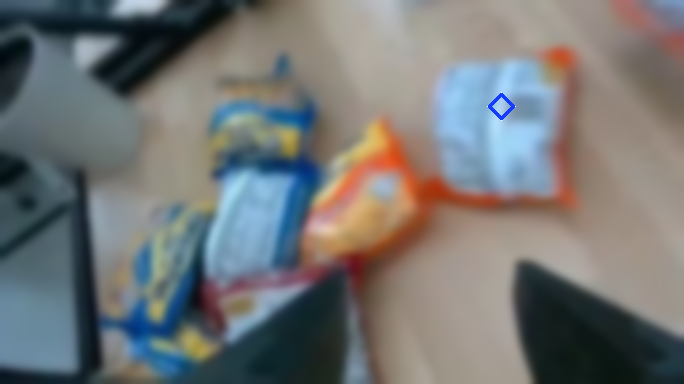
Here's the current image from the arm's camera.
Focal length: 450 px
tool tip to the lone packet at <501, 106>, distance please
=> 9.7 inches
